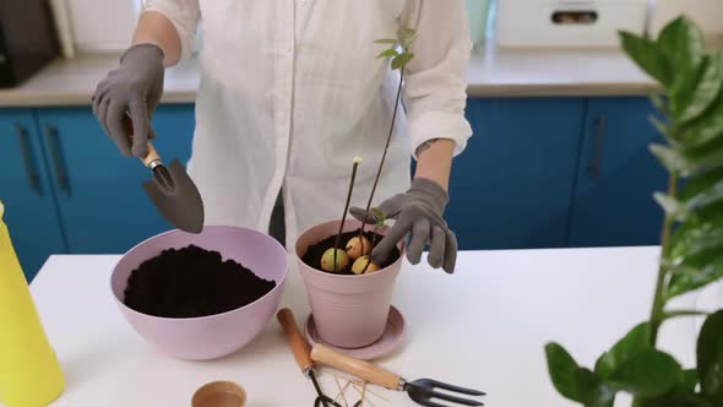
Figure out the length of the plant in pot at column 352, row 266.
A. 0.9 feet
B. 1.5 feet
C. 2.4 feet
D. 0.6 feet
B
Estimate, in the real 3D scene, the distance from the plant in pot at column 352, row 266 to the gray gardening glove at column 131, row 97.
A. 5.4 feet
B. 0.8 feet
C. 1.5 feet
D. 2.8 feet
C
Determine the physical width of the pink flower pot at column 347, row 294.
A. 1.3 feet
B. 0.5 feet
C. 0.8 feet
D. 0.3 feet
B
